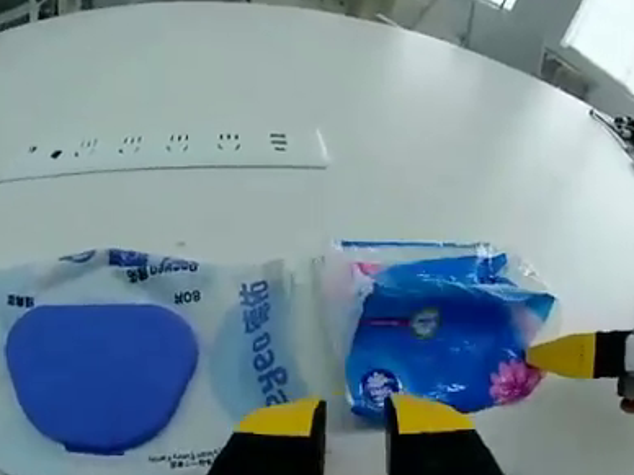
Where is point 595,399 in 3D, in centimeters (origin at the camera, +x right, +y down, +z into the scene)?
(20.3, 12.1, 17.2)

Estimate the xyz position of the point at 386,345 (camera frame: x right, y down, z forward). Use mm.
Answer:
(34, 54, 165)

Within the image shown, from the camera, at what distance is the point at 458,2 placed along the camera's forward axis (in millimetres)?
1258

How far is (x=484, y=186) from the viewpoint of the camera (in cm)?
31.2

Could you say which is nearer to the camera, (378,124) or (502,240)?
(502,240)

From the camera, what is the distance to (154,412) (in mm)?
124

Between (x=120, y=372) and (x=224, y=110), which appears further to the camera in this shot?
(x=224, y=110)

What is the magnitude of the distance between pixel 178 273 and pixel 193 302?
0.064 ft

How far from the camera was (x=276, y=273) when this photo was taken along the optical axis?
0.176 m

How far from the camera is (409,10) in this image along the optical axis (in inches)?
97.85

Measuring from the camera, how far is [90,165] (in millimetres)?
226

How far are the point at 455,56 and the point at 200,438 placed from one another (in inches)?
32.86

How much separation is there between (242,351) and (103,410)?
0.245ft

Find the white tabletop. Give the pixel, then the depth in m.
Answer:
(361,72), 0.437 m

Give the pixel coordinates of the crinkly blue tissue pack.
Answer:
(440, 325)

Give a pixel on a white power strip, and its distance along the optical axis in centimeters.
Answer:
(165, 152), 25.0 centimeters

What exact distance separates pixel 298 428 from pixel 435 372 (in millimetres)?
103

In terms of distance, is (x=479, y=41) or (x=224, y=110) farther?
(x=479, y=41)

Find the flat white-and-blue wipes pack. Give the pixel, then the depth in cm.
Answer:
(100, 363), 13.1 cm

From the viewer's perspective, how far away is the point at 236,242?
0.208 meters

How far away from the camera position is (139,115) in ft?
0.915
